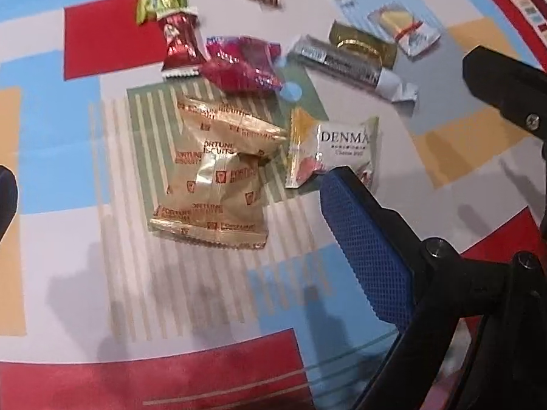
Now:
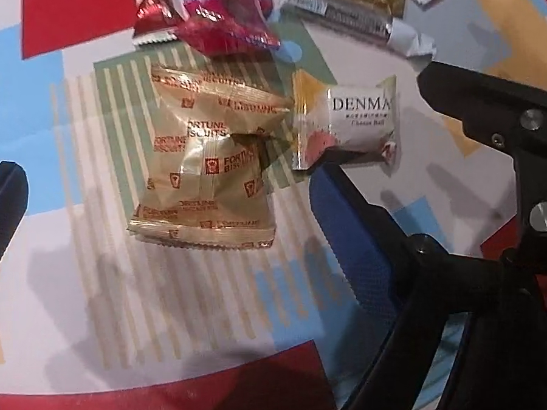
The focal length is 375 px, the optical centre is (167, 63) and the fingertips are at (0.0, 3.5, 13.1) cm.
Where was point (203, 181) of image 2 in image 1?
[213, 188]
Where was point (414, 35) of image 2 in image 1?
[399, 83]
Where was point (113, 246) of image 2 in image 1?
[134, 240]
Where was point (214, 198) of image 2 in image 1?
[221, 203]
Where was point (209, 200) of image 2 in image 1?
[217, 204]
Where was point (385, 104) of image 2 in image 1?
[364, 139]
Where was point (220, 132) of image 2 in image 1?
[229, 151]
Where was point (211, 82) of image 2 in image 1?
[225, 112]
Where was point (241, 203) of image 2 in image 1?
[242, 209]
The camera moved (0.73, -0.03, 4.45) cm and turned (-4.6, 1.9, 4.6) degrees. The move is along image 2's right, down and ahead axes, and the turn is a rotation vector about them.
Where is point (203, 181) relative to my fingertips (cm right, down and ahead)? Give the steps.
Match in image 1: (213, 188)
Lens distortion: small
Without the rotation = (213, 188) rotated by (4.6, -1.9, -4.6) degrees = (208, 152)
Parallax in y = 152 - 181 = -29 px
Pixels from centre = 152 - 63 = 89 px
Depth = (focal length * move down - pixels from centre * move ahead) / parallax = (375 * (-0.03) - 89 * 4.45) / (-29) = (-11.25 - 396.05) / (-29) = -407.3 / (-29) = 14.0 cm
Right of the camera ≈ 1.4 cm
Down from the camera ≈ 4.6 cm
From the fingertips = (right, down, depth) - fingertips = (1.4, 4.6, 14.0) - (0.0, 3.5, 13.1) = (1.4, 1.1, 0.9) cm
Would closing now pinch that exact spot? maybe
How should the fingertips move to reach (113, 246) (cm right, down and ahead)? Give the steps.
Match in image 1: (134, 240)
Lens distortion: noticeable, but triangulation still works here
Without the rotation = (134, 240) rotated by (4.6, -1.9, -4.6) degrees = (135, 207)
Parallax in y = 207 - 246 = -39 px
Pixels from centre = 207 - 63 = 144 px
Depth = (focal length * move down - pixels from centre * move ahead) / parallax = (375 * (-0.03) - 144 * 4.45) / (-39) = (-11.25 - 640.8) / (-39) = -652.05 / (-39) = 16.7 cm
Right of the camera ≈ -2.6 cm
Down from the camera ≈ 9.0 cm
From the fingertips = (right, down, depth) - fingertips = (-2.6, 9.0, 16.7) - (0.0, 3.5, 13.1) = (-2.6, 5.5, 3.6) cm
Would closing now pinch that exact spot? no
